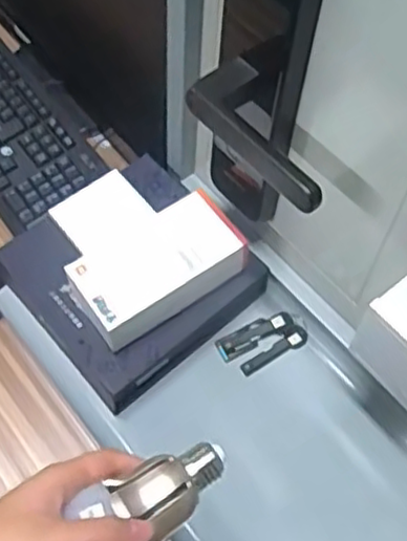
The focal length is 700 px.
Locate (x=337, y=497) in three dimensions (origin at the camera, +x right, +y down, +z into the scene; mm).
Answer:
(145, 242, 780)

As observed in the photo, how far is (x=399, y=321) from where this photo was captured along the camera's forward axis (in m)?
0.540

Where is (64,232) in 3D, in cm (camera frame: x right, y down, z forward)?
(-13.9, -3.9, 70.4)

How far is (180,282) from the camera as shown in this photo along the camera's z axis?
2.129 ft

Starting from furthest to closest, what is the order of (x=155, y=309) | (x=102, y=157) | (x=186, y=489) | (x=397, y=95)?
(x=102, y=157)
(x=397, y=95)
(x=155, y=309)
(x=186, y=489)

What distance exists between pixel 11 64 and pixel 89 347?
19.76 inches

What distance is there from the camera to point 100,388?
66.4 centimetres

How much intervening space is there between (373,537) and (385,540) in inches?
0.48

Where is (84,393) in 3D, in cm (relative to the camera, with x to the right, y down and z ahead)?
(-13.2, 13.5, 80.4)

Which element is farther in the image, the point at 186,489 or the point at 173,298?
the point at 173,298

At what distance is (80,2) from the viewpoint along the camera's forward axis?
1.178 metres

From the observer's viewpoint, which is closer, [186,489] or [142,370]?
[186,489]

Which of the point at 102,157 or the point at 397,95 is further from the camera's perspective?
the point at 102,157

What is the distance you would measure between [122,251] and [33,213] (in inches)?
9.85

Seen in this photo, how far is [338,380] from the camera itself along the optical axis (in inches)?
29.58

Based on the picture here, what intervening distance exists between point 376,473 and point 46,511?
44.9 cm

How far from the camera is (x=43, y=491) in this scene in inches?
16.75

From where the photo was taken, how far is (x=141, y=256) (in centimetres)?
66.0

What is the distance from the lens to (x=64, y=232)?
704 mm

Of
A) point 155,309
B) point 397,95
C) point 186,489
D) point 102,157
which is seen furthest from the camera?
point 102,157

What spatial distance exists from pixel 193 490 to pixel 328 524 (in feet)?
1.278

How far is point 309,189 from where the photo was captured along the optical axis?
48.6 cm

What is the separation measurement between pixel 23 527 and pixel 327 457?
1.488 feet
